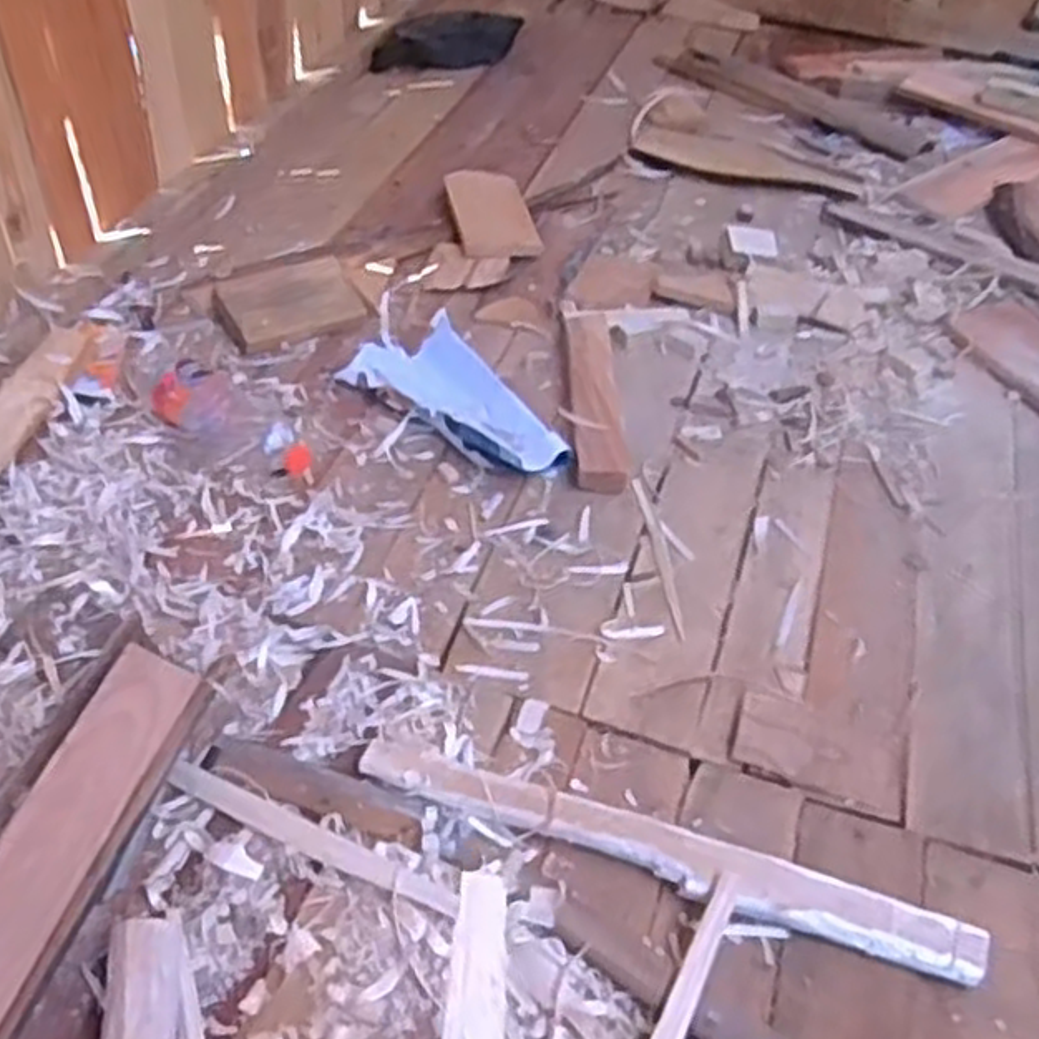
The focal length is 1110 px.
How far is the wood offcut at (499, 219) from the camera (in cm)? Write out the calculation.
Edge pixels: (445, 176), (541, 252)
Actual span: about 15.8 cm
Apparent span = sqrt((541 - 445)^2 + (252 - 176)^2) = 122 px
Depth = focal length * actual span / apparent span = 1110 * 15.8 / 122 = 143.8 cm
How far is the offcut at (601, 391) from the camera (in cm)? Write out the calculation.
Edge pixels: (578, 312), (606, 493)
Actual span: about 19.6 cm
Apparent span = sqrt((606 - 578)^2 + (493 - 312)^2) = 183 px
Depth = focal length * actual span / apparent span = 1110 * 19.6 / 183 = 118.9 cm
